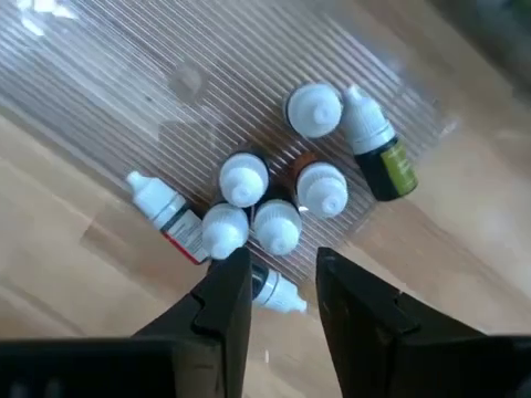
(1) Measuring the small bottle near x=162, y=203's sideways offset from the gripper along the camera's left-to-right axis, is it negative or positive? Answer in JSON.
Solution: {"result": "negative"}
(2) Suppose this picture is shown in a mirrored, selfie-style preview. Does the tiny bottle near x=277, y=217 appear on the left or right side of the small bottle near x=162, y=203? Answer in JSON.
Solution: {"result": "left"}
